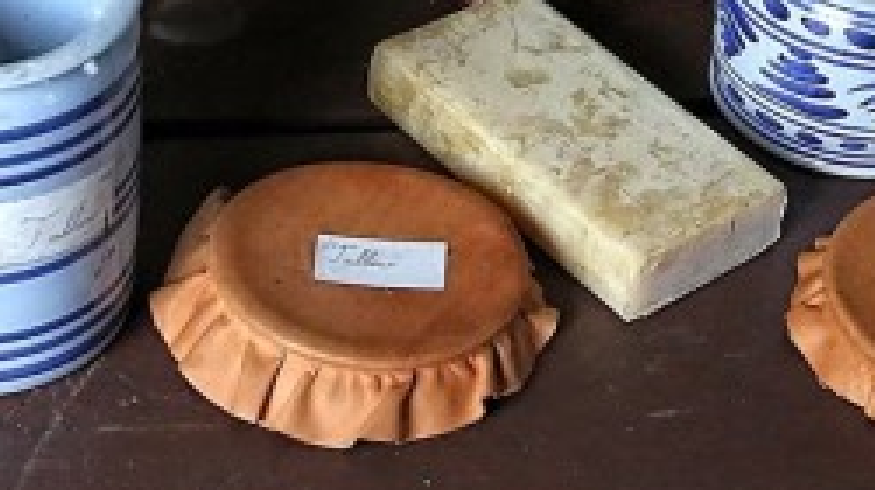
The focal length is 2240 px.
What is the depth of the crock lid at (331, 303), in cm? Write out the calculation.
Endpoints: (150, 313), (561, 313)
Physical size ~ 14.9 cm
Size in the image = 561 - 150 = 411 px
Distance from the camera = focal length * physical size / size in the image = 2240 * 14.9 / 411 = 81.2 cm
